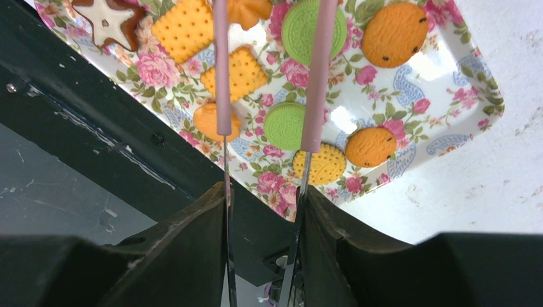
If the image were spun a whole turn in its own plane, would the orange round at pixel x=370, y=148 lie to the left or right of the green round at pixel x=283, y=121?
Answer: right
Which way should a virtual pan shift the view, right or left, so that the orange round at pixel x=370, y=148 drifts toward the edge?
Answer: left
